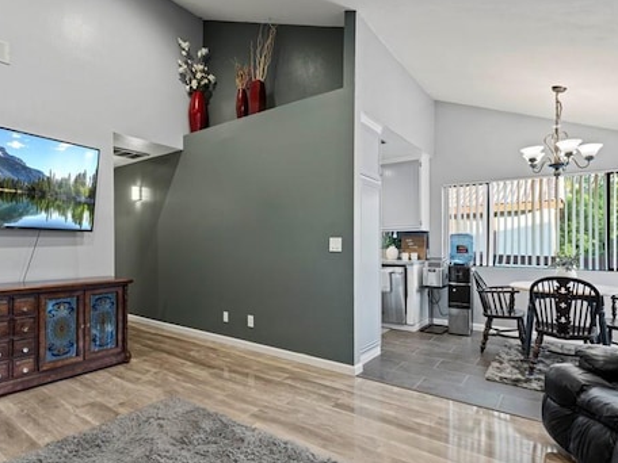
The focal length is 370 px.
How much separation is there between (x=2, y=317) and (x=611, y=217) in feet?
21.4

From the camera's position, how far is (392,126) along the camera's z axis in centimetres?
433

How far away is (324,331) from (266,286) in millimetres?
857

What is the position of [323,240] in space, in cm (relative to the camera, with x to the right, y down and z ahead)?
(14, 9, 371)

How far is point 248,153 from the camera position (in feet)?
14.1

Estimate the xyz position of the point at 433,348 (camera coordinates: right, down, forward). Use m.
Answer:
(1.45, 1.38, 4.33)

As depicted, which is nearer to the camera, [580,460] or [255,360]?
[580,460]

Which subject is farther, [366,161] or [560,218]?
[560,218]

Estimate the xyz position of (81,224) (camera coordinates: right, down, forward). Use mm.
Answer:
(-2434, -77, 3878)

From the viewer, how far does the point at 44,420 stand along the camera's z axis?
2.50m

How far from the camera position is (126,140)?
4.57 m

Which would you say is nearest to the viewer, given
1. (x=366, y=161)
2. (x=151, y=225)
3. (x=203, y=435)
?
(x=203, y=435)

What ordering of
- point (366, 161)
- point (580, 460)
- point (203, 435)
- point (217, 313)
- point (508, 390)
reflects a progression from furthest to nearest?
point (217, 313), point (366, 161), point (508, 390), point (203, 435), point (580, 460)

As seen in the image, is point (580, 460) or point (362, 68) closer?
point (580, 460)

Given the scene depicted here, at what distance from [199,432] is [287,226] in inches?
84.9

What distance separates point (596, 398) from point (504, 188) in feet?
12.7

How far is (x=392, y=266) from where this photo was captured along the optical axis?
5.34 metres

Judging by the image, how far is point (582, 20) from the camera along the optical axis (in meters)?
2.60

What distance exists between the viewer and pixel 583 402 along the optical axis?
1.98 metres

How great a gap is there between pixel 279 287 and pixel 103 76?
3147 millimetres

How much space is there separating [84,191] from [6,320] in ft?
4.86

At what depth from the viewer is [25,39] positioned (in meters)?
3.55

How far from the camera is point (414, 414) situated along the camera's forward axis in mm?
2657
